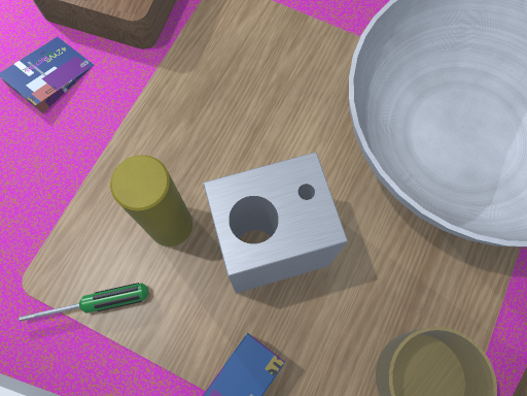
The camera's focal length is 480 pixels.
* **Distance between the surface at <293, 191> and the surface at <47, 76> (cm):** 22 cm
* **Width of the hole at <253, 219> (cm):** 3 cm
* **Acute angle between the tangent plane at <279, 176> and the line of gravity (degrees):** 90 deg
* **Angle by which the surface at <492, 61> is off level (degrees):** 35 deg
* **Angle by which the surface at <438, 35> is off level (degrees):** 46 deg
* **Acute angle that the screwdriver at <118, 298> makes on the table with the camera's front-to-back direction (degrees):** 77 deg
